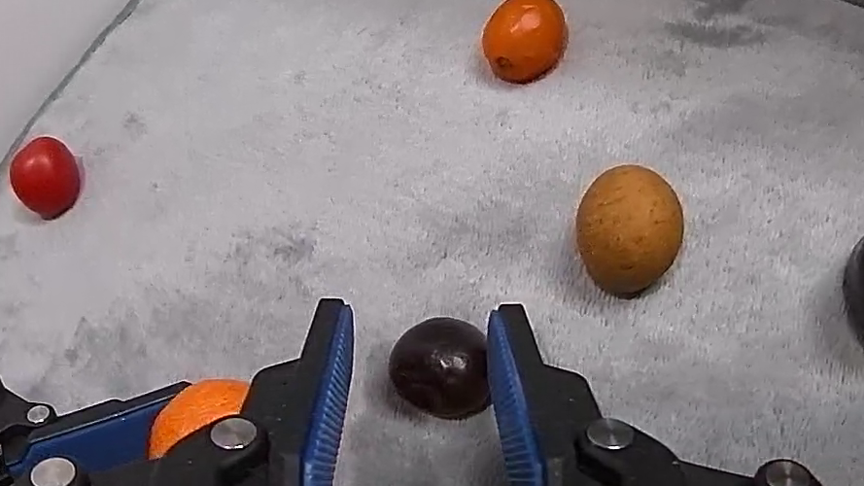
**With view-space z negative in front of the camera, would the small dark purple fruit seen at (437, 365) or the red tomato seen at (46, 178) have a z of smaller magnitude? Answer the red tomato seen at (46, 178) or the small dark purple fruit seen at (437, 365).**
the small dark purple fruit

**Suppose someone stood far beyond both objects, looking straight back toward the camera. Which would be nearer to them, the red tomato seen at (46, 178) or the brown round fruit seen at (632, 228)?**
the red tomato

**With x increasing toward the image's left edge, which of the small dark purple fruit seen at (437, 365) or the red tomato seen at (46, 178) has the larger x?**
the red tomato

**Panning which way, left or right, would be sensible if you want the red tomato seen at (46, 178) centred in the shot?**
left

